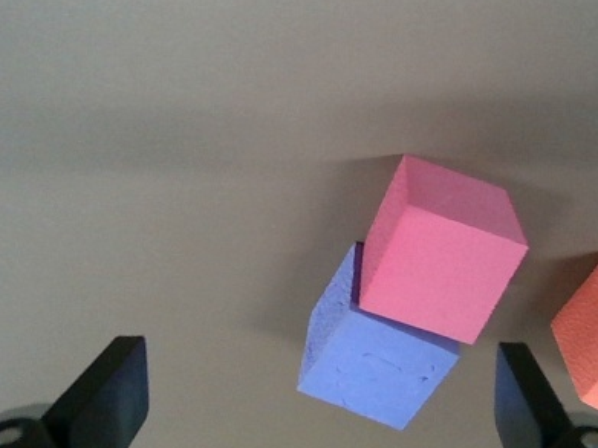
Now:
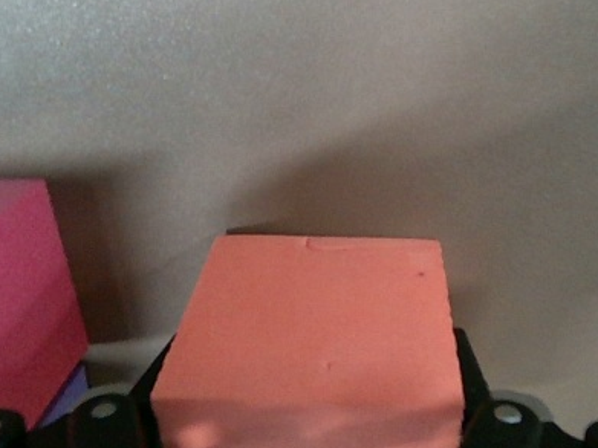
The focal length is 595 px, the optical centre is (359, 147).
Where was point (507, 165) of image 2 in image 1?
out of view
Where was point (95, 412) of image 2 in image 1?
on the gripper
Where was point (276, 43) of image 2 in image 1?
out of view
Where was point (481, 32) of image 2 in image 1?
out of view
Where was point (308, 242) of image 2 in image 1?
out of view
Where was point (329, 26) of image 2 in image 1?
out of view
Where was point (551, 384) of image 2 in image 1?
out of view
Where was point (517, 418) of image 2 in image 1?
on the gripper
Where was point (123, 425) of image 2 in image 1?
on the gripper
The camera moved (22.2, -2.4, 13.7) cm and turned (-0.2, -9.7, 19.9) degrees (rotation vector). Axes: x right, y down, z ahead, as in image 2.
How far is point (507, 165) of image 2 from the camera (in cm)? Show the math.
Same point in image 1: out of view, so can't triangulate
Depth ≈ 15.5 cm
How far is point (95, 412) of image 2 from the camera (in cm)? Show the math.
Same point in image 1: it moves with the camera, so can't triangulate
Depth ≈ 11.1 cm
